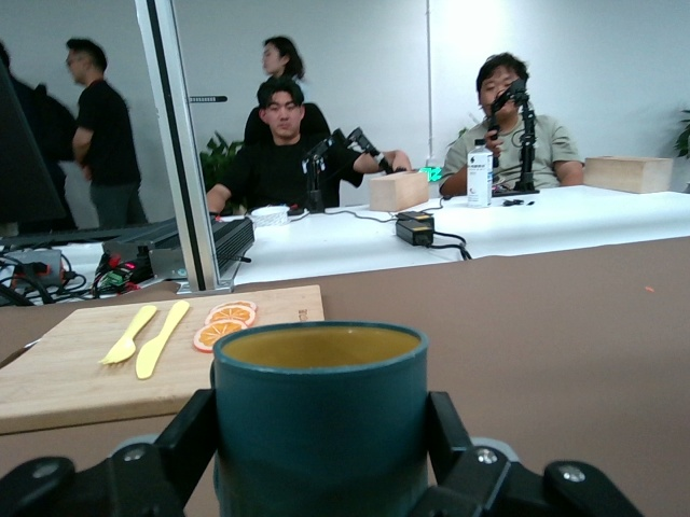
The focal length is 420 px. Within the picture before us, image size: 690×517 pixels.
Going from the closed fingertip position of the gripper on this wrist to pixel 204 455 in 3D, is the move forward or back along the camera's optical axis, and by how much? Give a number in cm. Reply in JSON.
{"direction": "back", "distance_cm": 2.5}

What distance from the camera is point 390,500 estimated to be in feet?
0.410

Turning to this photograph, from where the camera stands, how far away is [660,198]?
3.603 ft

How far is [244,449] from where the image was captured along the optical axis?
12.4 centimetres

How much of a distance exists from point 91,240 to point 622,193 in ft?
4.938

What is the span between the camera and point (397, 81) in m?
2.904

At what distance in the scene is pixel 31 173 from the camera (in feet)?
2.655

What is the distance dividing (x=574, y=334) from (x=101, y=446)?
44.0cm

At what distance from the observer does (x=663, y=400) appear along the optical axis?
1.048ft

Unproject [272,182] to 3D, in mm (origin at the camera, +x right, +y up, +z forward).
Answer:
(-337, 357, 1852)

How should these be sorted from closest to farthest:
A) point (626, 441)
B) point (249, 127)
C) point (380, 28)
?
point (626, 441) < point (249, 127) < point (380, 28)

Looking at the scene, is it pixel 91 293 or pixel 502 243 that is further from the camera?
pixel 502 243

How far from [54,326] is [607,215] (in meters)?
1.064

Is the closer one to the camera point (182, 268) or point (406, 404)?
point (406, 404)

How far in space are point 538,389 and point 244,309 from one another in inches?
12.79

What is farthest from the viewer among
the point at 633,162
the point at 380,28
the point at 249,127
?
the point at 380,28

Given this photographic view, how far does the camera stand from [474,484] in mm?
97

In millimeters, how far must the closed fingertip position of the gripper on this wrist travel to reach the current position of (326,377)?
57

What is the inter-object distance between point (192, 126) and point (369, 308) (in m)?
0.334

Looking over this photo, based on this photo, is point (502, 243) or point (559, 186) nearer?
point (502, 243)

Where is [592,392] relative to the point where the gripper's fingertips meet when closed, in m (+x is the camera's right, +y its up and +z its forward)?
(0.207, -0.042, 0.170)

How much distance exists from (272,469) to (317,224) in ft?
3.251

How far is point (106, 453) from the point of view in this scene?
12.13 inches

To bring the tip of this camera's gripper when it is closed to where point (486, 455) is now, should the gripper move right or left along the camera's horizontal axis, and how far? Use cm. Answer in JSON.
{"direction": "right", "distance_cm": 4.7}

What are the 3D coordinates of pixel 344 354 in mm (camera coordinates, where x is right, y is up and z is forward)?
(-2, -39, 179)

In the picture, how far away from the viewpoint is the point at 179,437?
0.394ft

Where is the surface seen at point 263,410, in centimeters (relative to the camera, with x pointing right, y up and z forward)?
(-2.4, -4.2, 12.0)
